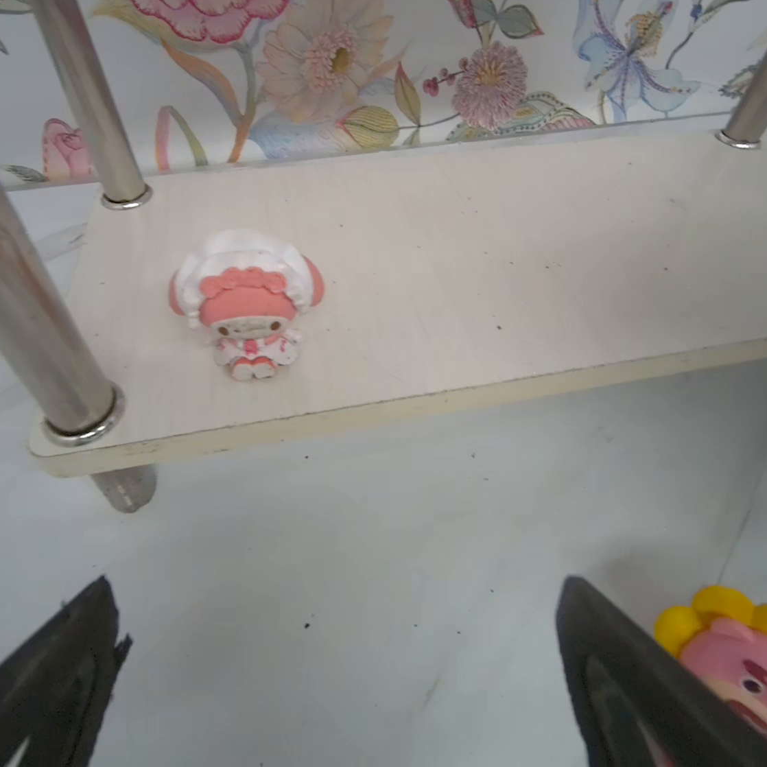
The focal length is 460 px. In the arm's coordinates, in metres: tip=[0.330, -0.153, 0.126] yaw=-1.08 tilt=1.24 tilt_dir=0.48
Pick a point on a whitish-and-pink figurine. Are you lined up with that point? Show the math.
Whitish-and-pink figurine: pixel (247, 282)
Going straight down, the gripper lands at: (331, 707)
Error right in the picture ≈ -0.033 m
Error up in the picture ≈ 0.102 m
Picture right, in the arm's axes = (cos(yaw), sin(yaw)) = (cos(-1.08), sin(-1.08)) = (0.471, -0.882)
Picture up, in the arm's axes = (-sin(yaw), cos(yaw)) = (0.882, 0.471)
Move = error right × picture right + error up × picture up = -0.033 × (0.471, -0.882) + 0.102 × (0.882, 0.471) = (0.074, 0.077) m
Goal = tip + move = (0.330, -0.153) + (0.074, 0.077) = (0.404, -0.076) m
Distance to move = √(0.074² + 0.077²) = 0.107 m
Lined up (within 0.02 m)? 0.107 ≥ 0.02, so no
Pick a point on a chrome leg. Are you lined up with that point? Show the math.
Chrome leg: pixel (128, 485)
Going straight down, the gripper lands at: (331, 707)
Error right in the picture ≈ -0.098 m
Error up in the picture ≈ 0.080 m
Picture right, in the arm's axes = (cos(yaw), sin(yaw)) = (cos(-1.08), sin(-1.08)) = (0.471, -0.882)
Picture up, in the arm's axes = (-sin(yaw), cos(yaw)) = (0.882, 0.471)
Move = error right × picture right + error up × picture up = -0.098 × (0.471, -0.882) + 0.080 × (0.882, 0.471) = (0.024, 0.124) m
Goal = tip + move = (0.330, -0.153) + (0.024, 0.124) = (0.354, -0.029) m
Distance to move = √(0.024² + 0.124²) = 0.126 m
Lined up (within 0.02 m)? 0.126 ≥ 0.02, so no
